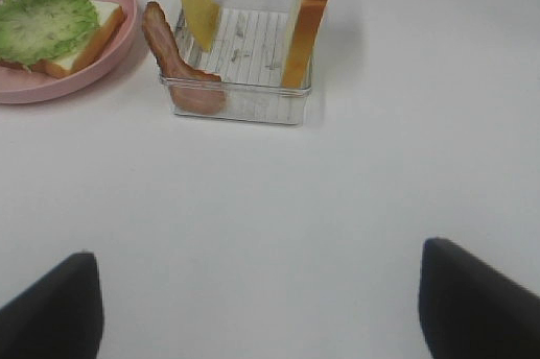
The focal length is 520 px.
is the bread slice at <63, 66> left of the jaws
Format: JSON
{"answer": true}
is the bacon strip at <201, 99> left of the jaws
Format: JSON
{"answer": true}
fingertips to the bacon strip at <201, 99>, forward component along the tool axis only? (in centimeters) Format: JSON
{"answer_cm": 34.4}
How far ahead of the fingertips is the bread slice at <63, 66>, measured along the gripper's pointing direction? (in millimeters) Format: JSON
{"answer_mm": 385}
